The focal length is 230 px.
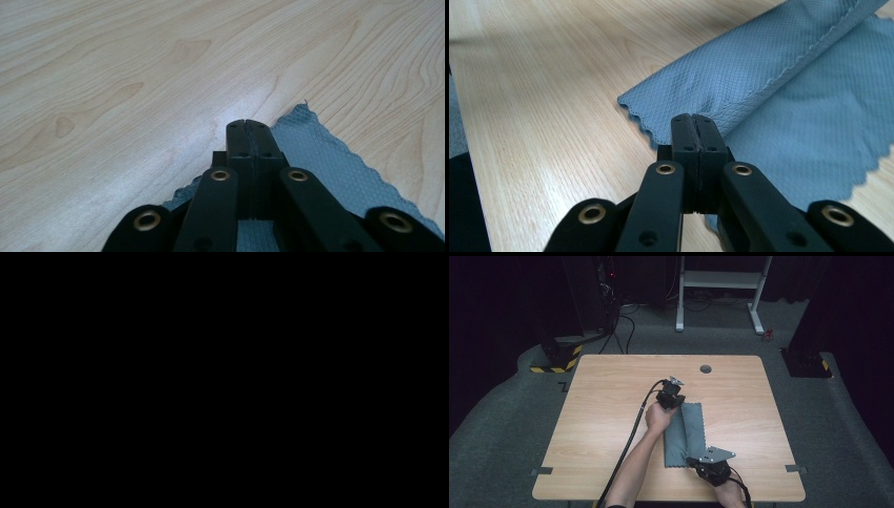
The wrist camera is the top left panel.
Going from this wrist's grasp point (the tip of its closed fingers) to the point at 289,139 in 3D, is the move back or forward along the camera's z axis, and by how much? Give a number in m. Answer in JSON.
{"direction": "forward", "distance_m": 0.033}

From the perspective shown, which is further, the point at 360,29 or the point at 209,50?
the point at 360,29

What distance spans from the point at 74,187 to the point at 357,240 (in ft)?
0.468

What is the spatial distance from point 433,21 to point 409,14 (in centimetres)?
2.4

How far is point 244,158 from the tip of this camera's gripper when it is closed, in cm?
3.1

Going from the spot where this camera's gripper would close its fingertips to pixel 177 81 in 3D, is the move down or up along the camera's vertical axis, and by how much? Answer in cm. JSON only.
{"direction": "up", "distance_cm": 4.1}

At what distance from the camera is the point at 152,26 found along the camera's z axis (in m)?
0.195

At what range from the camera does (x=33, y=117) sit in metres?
0.149

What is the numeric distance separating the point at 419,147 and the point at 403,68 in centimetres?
7.4

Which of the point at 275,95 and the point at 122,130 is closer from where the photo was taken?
the point at 122,130

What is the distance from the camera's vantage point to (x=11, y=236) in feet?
0.389

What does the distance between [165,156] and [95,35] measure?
122 millimetres

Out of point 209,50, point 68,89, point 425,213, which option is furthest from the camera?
point 209,50

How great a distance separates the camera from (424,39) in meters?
0.212

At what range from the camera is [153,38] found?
0.189 meters

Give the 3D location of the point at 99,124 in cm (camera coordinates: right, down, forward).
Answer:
(-8.2, -0.1, 15.1)

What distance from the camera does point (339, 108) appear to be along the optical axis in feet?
0.558

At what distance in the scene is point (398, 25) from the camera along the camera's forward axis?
21.9 cm

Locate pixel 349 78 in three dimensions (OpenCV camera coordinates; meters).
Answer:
(0.103, -0.038, 0.184)

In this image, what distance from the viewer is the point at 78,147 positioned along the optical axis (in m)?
0.142

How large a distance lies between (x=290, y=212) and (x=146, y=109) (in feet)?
0.404

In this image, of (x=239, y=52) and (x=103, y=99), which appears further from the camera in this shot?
(x=239, y=52)

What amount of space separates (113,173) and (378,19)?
0.883ft

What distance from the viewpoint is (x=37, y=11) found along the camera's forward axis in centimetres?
19.3

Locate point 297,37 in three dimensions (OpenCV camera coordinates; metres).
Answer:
(0.066, -0.079, 0.201)

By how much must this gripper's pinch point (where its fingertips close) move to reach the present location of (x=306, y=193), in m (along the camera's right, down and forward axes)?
(0.014, 0.012, -0.048)

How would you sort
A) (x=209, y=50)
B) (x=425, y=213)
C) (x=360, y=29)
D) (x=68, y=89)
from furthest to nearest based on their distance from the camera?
(x=360, y=29) > (x=209, y=50) > (x=68, y=89) > (x=425, y=213)
